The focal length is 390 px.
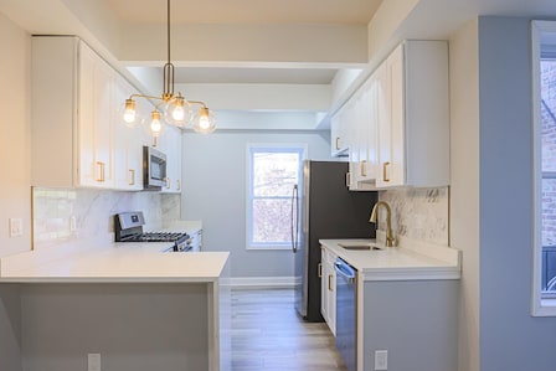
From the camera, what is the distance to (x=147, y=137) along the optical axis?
3.96m

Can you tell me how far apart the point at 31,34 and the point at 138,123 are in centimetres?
107

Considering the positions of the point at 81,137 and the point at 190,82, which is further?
the point at 190,82

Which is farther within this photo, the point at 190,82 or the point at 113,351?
the point at 190,82

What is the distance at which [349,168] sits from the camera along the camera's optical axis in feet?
13.6

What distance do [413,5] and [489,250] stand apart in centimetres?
143

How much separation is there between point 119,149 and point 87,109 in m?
0.59

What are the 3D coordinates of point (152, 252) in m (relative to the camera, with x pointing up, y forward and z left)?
(-0.52, 3.02, 0.97)

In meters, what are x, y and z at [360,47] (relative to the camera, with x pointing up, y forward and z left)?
(1.04, 3.02, -0.63)

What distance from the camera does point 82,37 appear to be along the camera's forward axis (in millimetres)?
2582

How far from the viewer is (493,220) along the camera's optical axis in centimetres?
221

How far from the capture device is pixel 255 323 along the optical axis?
4.12 meters

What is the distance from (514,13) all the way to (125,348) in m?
3.00

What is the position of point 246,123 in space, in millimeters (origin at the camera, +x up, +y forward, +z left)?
(898, 5791, 457)

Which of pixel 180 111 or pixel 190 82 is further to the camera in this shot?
pixel 190 82

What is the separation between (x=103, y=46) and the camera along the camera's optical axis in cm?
271

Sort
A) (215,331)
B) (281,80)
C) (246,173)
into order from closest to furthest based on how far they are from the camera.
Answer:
1. (215,331)
2. (281,80)
3. (246,173)

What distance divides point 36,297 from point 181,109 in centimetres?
142

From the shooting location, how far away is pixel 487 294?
7.20 ft

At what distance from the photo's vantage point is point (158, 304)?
237cm

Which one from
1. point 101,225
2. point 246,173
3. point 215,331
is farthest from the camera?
point 246,173

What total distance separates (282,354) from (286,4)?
107 inches

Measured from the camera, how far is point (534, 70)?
88.7 inches
